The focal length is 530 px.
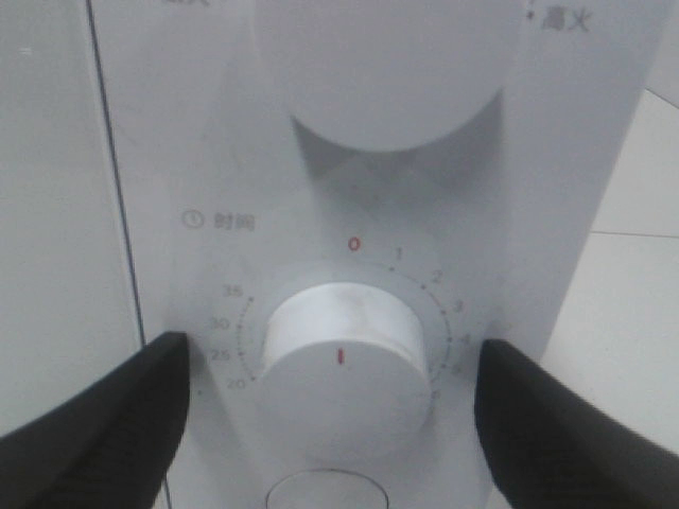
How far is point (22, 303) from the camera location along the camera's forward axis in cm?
11.8

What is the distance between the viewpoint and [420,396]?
11.0cm

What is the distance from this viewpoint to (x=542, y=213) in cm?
10.5

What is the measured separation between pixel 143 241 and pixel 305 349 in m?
0.040

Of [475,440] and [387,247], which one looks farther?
[475,440]

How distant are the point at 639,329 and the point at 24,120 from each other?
0.315 m

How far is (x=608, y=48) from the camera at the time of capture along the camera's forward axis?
3.52 inches

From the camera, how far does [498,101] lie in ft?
0.306

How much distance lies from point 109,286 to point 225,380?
35 mm

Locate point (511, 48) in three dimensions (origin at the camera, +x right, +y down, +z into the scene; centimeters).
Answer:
(2.4, -2.6, 7.4)

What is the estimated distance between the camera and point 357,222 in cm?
10.5

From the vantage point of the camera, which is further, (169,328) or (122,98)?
(169,328)

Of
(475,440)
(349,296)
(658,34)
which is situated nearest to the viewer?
(658,34)

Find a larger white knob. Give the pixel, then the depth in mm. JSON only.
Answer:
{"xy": [381, 74], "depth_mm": 76}

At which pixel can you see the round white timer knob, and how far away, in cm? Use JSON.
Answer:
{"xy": [346, 365], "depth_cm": 10.5}

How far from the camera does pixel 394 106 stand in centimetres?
7.8

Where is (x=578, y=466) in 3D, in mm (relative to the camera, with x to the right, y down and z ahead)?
(35, 34, 80)

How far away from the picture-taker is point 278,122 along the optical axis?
9.5 cm

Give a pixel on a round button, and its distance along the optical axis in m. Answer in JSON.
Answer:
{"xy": [324, 494], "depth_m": 0.152}

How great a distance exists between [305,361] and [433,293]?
0.031m
